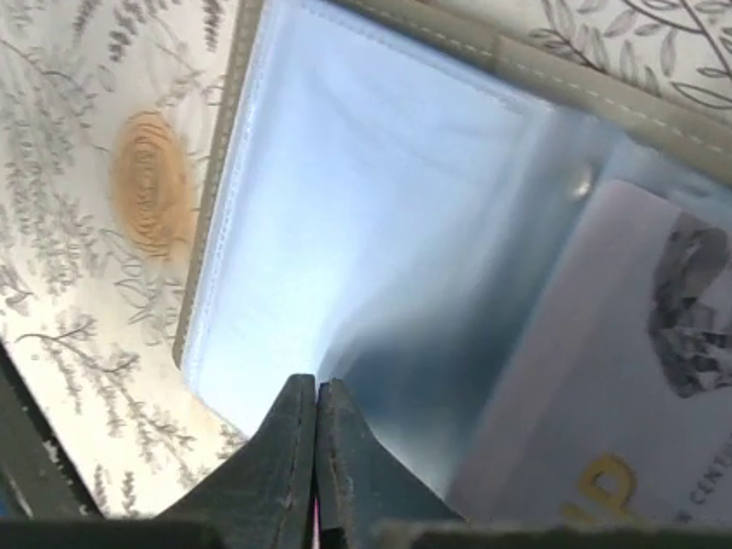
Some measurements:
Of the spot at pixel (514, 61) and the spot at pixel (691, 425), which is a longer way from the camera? Looks like the spot at pixel (514, 61).
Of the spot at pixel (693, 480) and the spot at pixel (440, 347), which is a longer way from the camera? Looks like the spot at pixel (440, 347).
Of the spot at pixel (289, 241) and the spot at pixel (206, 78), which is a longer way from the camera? Looks like the spot at pixel (206, 78).
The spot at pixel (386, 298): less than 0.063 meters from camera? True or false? False
